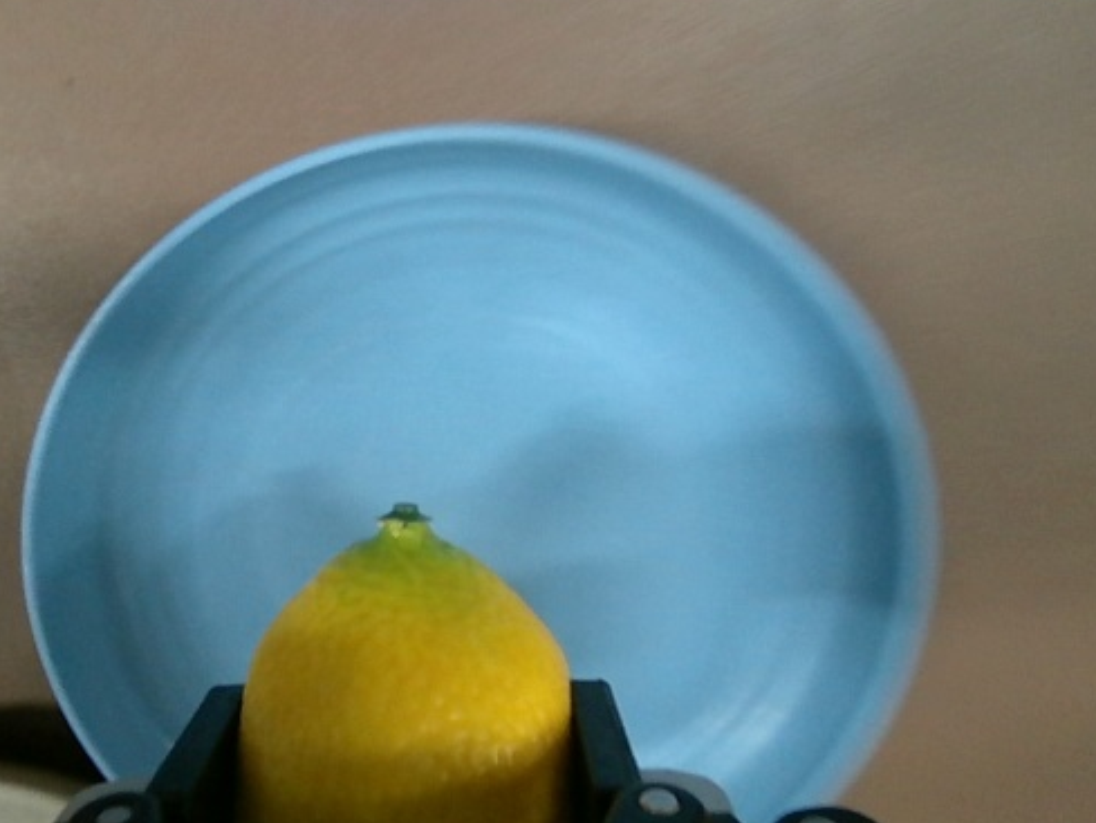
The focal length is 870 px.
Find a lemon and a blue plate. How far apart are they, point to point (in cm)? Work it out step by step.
Lemon: pixel (409, 689), depth ≈ 12.7 cm
Blue plate: pixel (539, 335), depth ≈ 18.8 cm
Difference across the image ≈ 6.2 cm
Depth difference = 18.8 − 12.7 = 6.1 cm
Total distance = √(difference across the image² + depth difference²) = √(6.2² + 6.1²) = 8.7 cm
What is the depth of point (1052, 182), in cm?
18.9
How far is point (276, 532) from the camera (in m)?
0.20
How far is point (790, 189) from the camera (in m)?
0.19
